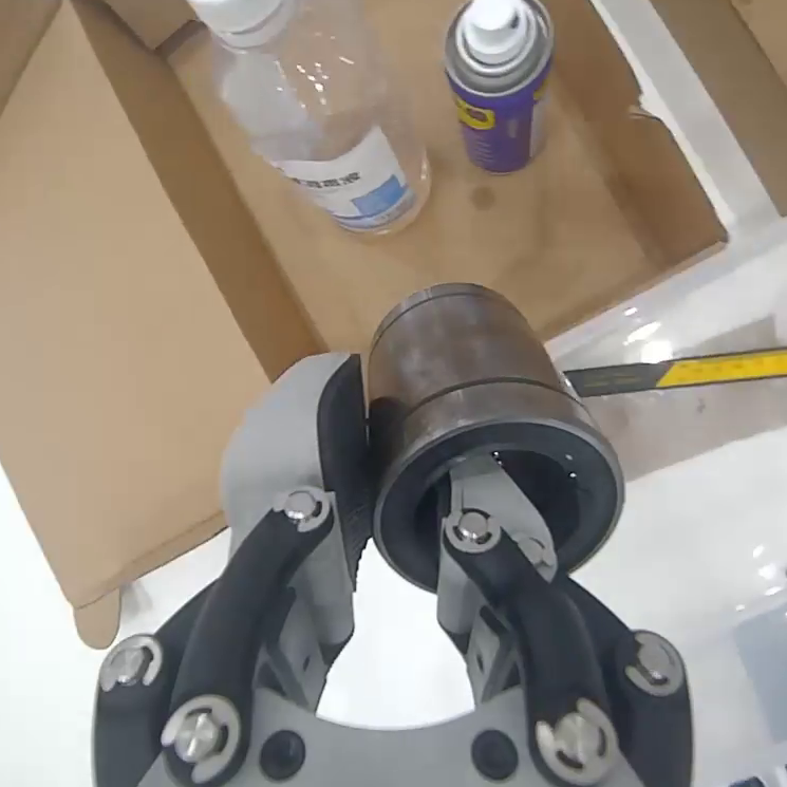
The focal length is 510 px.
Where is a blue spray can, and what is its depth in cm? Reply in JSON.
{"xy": [499, 43], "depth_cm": 18.4}
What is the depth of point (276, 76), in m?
0.163
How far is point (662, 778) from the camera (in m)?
0.061
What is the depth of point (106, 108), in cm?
27.5
